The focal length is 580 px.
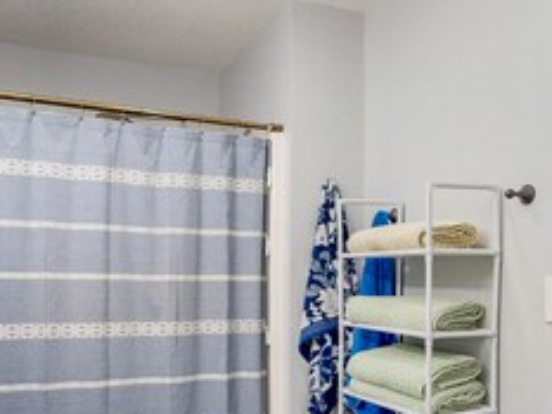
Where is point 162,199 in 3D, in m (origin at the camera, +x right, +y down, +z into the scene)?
(-0.40, -0.01, 2.03)

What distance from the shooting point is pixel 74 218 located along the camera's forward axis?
1.90 meters

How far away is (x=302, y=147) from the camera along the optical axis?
2.13 m

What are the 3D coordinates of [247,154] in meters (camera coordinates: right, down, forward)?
(-0.11, -0.17, 2.17)

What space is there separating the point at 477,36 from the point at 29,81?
1833mm

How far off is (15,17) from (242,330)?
58.0 inches

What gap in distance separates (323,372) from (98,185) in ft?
3.25

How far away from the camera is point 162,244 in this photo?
2005mm

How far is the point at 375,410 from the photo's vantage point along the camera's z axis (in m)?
1.81

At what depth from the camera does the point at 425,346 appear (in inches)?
62.5

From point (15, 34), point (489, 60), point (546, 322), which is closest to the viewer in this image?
point (546, 322)

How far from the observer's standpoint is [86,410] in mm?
1823

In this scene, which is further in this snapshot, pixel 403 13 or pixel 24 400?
pixel 403 13

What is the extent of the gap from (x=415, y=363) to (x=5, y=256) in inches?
50.3

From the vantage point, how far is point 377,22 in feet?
7.25

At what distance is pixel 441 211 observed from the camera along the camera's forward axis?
71.6 inches

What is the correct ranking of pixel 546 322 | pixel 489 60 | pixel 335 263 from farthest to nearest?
1. pixel 335 263
2. pixel 489 60
3. pixel 546 322

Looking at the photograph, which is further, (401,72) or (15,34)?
(15,34)

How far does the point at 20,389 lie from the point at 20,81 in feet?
4.57

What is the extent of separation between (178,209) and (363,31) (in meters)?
0.96

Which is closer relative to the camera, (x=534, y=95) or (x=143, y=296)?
(x=534, y=95)

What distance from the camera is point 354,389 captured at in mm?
1776

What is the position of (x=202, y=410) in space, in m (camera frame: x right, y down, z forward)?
(-0.26, 0.73, 1.99)
